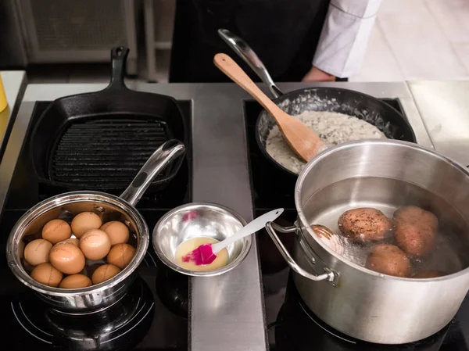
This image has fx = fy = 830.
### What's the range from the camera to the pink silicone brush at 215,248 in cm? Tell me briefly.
Roughly 122 centimetres.

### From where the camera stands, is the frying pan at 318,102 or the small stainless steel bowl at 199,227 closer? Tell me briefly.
The small stainless steel bowl is closer to the camera.

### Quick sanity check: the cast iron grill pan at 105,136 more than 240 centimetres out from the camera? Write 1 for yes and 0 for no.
0

